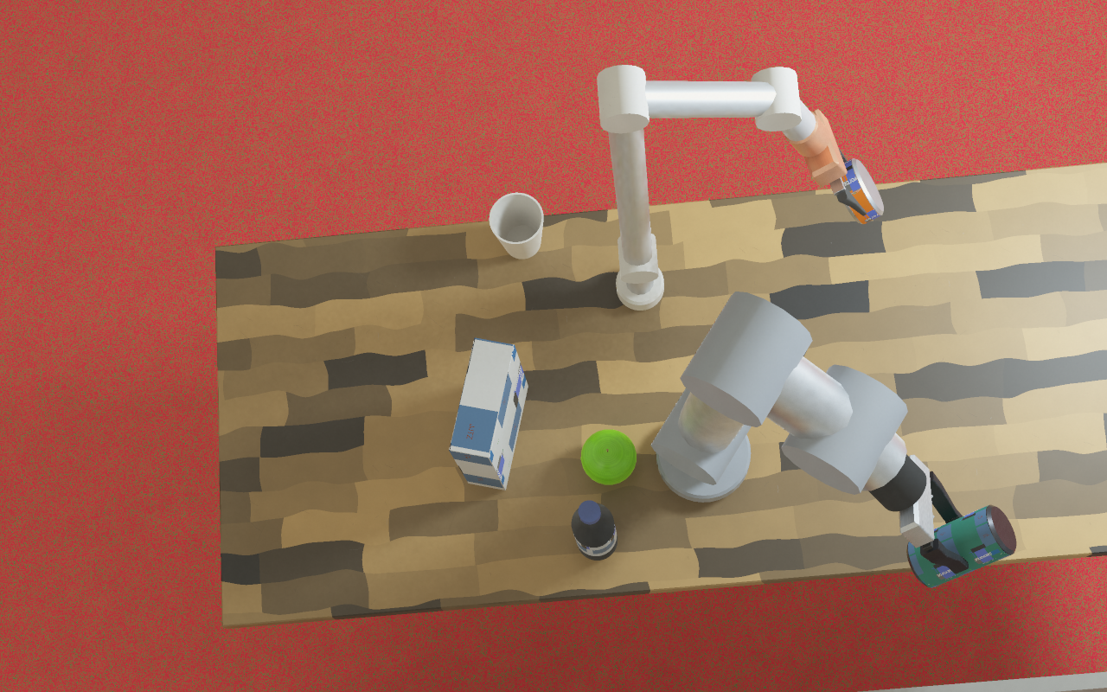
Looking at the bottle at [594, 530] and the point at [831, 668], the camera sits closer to the bottle at [594, 530].
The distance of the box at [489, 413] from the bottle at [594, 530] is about 0.22 m.
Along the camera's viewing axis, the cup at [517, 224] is 2.66 m out.
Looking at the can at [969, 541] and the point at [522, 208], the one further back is the point at [522, 208].
